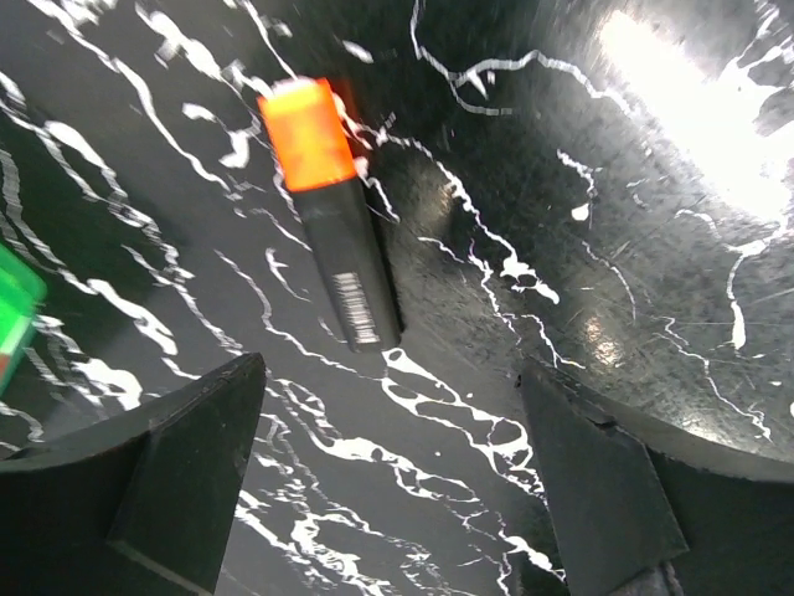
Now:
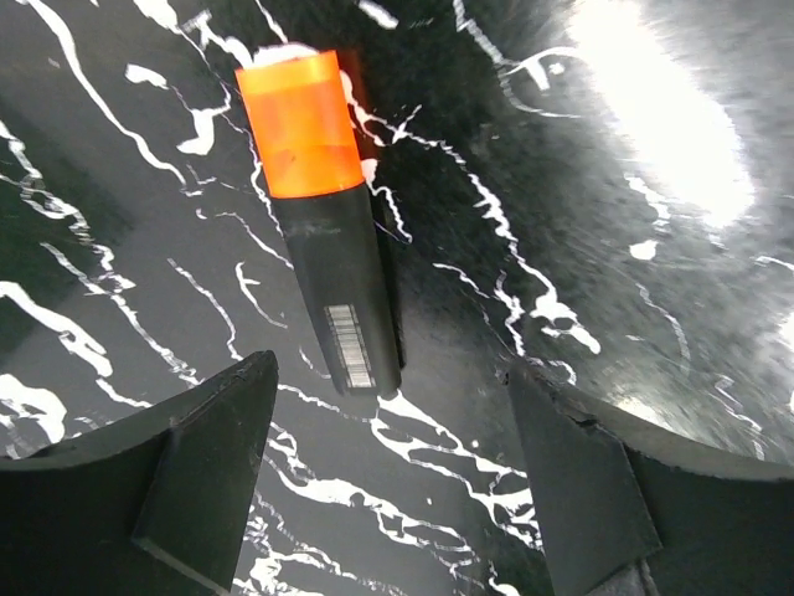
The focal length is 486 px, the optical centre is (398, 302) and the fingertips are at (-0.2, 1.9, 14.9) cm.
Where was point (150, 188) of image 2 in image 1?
[203, 196]
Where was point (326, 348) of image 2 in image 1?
[339, 314]
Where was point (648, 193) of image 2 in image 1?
[577, 166]
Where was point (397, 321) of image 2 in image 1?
[394, 288]
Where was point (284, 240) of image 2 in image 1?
[303, 227]
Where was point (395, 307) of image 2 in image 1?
[391, 276]
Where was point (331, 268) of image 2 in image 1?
[336, 243]
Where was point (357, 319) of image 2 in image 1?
[360, 284]
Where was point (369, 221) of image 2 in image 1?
[362, 205]
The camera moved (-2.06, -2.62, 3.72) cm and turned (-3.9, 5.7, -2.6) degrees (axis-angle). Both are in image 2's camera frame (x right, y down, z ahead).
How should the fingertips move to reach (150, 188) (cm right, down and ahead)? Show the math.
In image 1: (203, 196)
Lens distortion: small
With the camera's turn undone = (203, 196) rotated by (3.9, -5.7, 2.6) degrees = (146, 144)
Shift in y = 144 − 188 = -44 px
Pixels from centre = 144 − 302 = -158 px
Depth = (focal length × move down − pixels from centre × move ahead) ÷ shift = (486 × (-2.62) − (-158) × 3.72) ÷ (-44) = (-1273.32 − (-587.76)) ÷ (-44) = -685.56 ÷ (-44) = 15.6 cm
Right of the camera = (x − centre x) × depth ÷ focal length = (150 − 398) × 15.6 ÷ 486 = -8.0 cm
Down from the camera = (y − centre y) × depth ÷ focal length = (188 − 302) × 15.6 ÷ 486 = -3.7 cm
From the fingertips = (right, down, depth) − fingertips = (-8.0, -3.7, 15.6) − (-0.2, 1.9, 14.9) = (-7.8, -5.6, 0.7) cm
Would the fingertips close on that exact spot? no
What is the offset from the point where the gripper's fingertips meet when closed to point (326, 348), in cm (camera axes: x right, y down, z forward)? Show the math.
In image 1: (339, 314)
Lens distortion: small
With the camera's turn undone = (339, 314) rotated by (3.9, -5.7, 2.6) degrees = (289, 277)
Shift in y = 277 − 348 = -71 px
Pixels from centre = 277 − 302 = -25 px
Depth = (focal length × move down − pixels from centre × move ahead) ÷ shift = (486 × (-2.62) − (-25) × 3.72) ÷ (-71) = (-1273.32 − (-93)) ÷ (-71) = -1180.32 ÷ (-71) = 16.6 cm
Right of the camera = (x − centre x) × depth ÷ focal length = (326 − 398) × 16.6 ÷ 486 = -2.5 cm
Down from the camera = (y − centre y) × depth ÷ focal length = (348 − 302) × 16.6 ÷ 486 = 1.6 cm
From the fingertips = (right, down, depth) − fingertips = (-2.5, 1.6, 16.6) − (-0.2, 1.9, 14.9) = (-2.3, -0.3, 1.7) cm
Would the fingertips close on that exact spot? maybe
